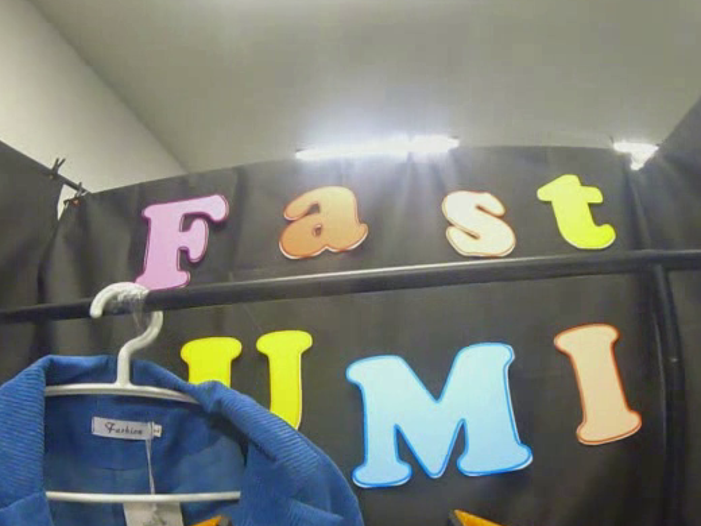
Report the depth value at the spot at pixel 522,278. [inches] Number only.

10.5

Report the point-to-point distance between the spot at pixel 475,47 and the spot at pixel 522,278. [inches] Number only.

91.0

Is the spot at pixel 545,113 in excess of 130 inches from the lens?

no

Any idea how far the spot at pixel 628,167 is from the spot at pixel 401,174? [inches] Number only.

26.3

depth of the spot at pixel 33,498
[inches] Number only.

7.0

Can you tell how far the spot at pixel 628,167 is from the camera? [inches] Number only.

40.7

What distance separates the spot at pixel 545,113 from the spot at pixel 33,498? [inches] Number only.

117.4

I want to know how far the spot at pixel 170,78 is from the camera. [inches] Number only.

86.7

